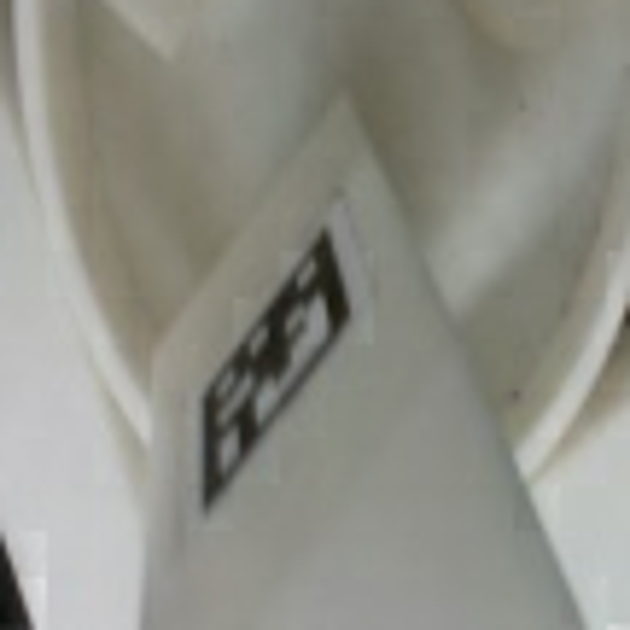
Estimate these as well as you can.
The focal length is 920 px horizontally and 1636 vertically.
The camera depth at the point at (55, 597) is 0.15 meters.
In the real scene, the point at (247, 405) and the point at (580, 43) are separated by 0.08 meters, point to point.
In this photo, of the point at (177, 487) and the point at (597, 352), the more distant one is the point at (597, 352).
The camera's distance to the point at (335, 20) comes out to 0.16 meters.
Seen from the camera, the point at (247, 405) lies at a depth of 0.10 meters.
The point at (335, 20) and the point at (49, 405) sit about 0.06 meters from each other.
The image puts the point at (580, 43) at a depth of 0.16 meters.
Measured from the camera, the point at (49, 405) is 0.15 meters away.
